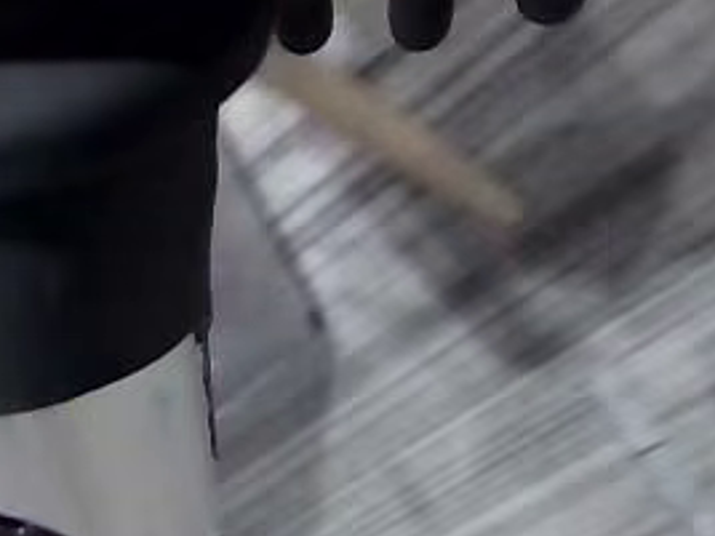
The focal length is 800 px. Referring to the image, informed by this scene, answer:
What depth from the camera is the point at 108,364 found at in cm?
7.2

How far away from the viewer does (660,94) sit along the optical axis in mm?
551

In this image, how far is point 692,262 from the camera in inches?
20.97

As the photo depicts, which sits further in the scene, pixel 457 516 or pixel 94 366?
pixel 457 516

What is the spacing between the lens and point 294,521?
24.66 inches

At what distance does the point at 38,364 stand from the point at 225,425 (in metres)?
0.611

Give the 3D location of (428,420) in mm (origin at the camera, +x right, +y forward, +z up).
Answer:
(50, 592, -109)

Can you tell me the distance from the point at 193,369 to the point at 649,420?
50.0cm

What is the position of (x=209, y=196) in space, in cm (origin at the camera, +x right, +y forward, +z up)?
(-1.4, 7.2, 0.7)

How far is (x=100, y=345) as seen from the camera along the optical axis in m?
0.070

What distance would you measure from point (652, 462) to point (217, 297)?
356 millimetres

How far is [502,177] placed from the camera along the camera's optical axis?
1.932 feet

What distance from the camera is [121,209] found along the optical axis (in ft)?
0.209

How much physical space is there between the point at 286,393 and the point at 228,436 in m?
0.064

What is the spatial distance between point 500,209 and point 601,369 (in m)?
0.131

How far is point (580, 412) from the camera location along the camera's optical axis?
0.549m

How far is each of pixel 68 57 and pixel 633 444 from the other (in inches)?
21.04

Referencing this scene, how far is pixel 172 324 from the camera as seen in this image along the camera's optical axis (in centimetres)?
7.6

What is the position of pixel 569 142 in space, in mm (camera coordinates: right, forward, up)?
(150, 573, 90)
